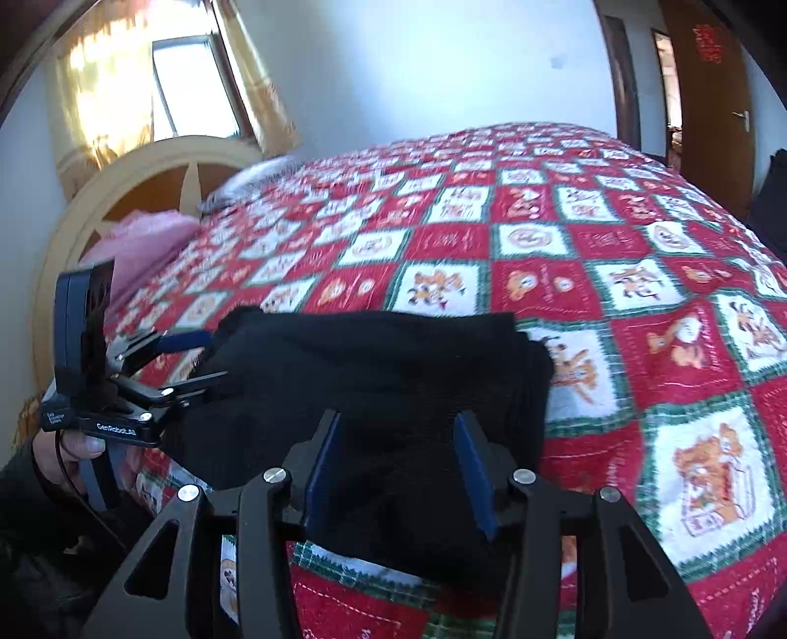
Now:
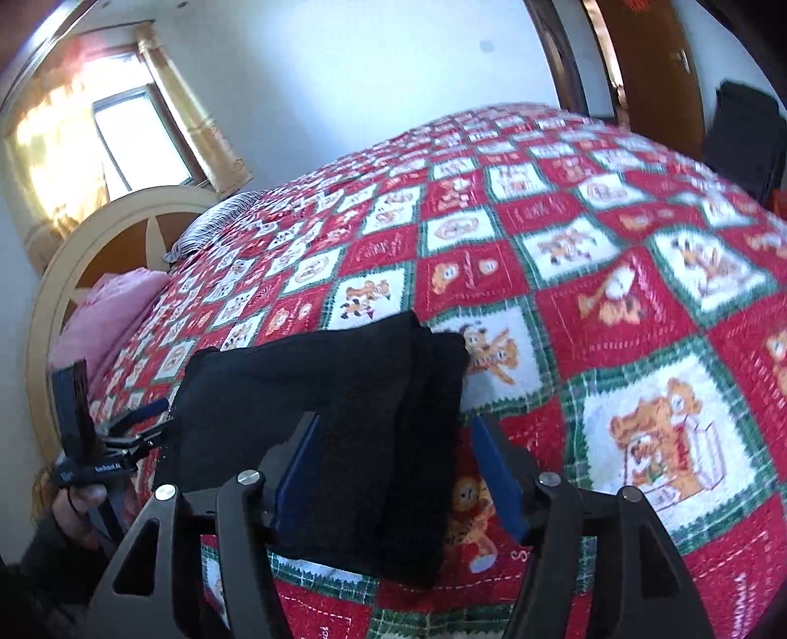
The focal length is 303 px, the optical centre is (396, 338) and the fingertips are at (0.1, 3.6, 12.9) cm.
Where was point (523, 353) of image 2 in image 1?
[601, 376]
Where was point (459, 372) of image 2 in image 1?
[547, 383]
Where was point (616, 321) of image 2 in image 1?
[685, 363]
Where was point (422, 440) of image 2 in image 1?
[518, 444]
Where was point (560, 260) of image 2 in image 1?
[632, 294]
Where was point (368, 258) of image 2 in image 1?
[438, 247]
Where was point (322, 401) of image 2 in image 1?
[394, 389]
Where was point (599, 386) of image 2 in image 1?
[667, 419]
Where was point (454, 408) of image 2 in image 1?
[543, 417]
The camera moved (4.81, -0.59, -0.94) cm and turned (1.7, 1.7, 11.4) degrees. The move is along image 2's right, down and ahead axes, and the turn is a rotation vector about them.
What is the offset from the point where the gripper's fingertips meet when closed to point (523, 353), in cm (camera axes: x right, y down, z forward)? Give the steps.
In image 1: (601, 376)
Lens distortion: too large to triangulate
Depth ≈ 16.3 cm
Right of the camera ≈ 7.3 cm
Down from the camera ≈ 0.9 cm
From the fingertips = (right, down, depth) - fingertips = (7.3, 0.9, 16.3) - (0.1, 3.6, 12.9) = (7.2, -2.7, 3.4) cm
Would closing now pinch that exact spot? no
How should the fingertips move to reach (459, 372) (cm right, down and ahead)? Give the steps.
In image 1: (547, 383)
Lens distortion: too large to triangulate
Depth ≈ 16.3 cm
Right of the camera = (x - centre x) × depth / focal length = (459 - 396) × 16.3 / 303 = 3.4 cm
Down from the camera = (y - centre y) × depth / focal length = (372 - 338) × 16.3 / 303 = 1.8 cm
From the fingertips = (right, down, depth) - fingertips = (3.4, 1.8, 16.3) - (0.1, 3.6, 12.9) = (3.3, -1.8, 3.4) cm
Would closing now pinch that exact spot? no
